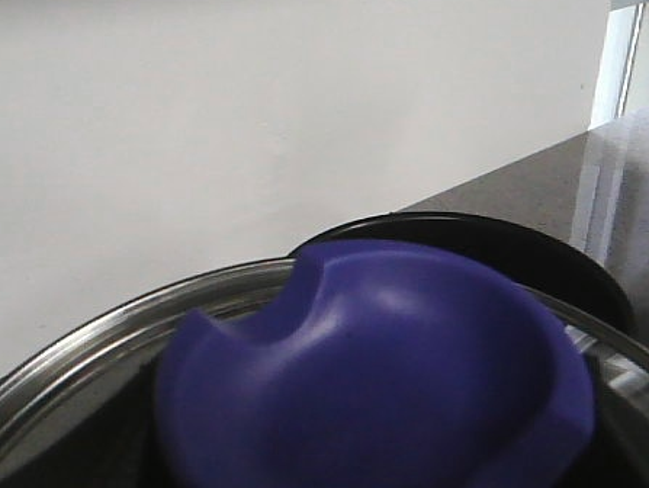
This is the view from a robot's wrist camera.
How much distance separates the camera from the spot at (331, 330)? Estimated at 11.3 cm.
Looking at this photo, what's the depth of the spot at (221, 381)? It's 10.1 cm away.
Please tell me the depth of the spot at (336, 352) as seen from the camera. It's roughly 11.1 cm from the lens.
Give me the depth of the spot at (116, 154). I'd say 47.4 cm.
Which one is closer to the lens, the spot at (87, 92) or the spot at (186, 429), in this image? The spot at (186, 429) is the nearer one.
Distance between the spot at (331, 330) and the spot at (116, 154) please Just about 39.2 cm.
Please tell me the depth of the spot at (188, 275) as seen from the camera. About 55.6 cm.
